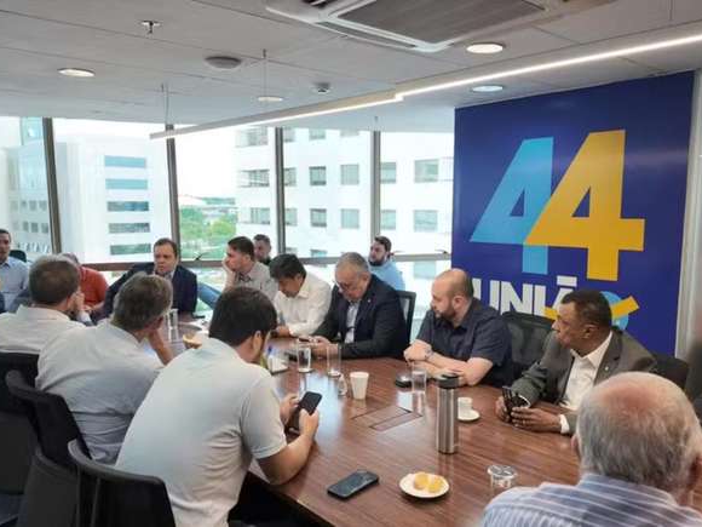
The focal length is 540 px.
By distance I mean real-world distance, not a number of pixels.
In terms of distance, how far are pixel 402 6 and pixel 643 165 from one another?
2855 millimetres

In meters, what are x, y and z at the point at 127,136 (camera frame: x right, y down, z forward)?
(-2.53, -1.44, 6.23)

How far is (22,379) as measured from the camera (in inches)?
80.1

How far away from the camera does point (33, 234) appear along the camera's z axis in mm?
6092

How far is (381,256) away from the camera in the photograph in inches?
242

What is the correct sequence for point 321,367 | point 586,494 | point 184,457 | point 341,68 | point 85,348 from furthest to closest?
1. point 341,68
2. point 321,367
3. point 85,348
4. point 184,457
5. point 586,494

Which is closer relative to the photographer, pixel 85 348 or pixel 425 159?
pixel 85 348

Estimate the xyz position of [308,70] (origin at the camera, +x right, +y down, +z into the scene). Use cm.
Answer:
(-29, -132, 374)

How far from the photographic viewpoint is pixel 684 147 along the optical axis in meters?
3.85

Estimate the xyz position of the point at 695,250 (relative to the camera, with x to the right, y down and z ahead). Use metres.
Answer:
(2.51, -0.10, 3.92)

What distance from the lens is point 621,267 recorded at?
420 centimetres

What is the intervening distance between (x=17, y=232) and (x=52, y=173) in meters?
0.75

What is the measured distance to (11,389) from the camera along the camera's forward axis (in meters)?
1.92

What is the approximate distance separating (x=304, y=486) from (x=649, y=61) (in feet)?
11.3

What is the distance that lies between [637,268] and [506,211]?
1258 mm

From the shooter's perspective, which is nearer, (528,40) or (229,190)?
(528,40)

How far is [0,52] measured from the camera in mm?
3267

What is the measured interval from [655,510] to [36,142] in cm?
661

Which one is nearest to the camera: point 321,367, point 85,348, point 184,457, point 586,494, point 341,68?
point 586,494

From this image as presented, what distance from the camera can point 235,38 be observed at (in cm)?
301

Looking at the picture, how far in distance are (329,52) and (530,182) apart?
232 centimetres

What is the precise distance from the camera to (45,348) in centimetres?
217

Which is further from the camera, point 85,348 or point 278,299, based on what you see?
point 278,299
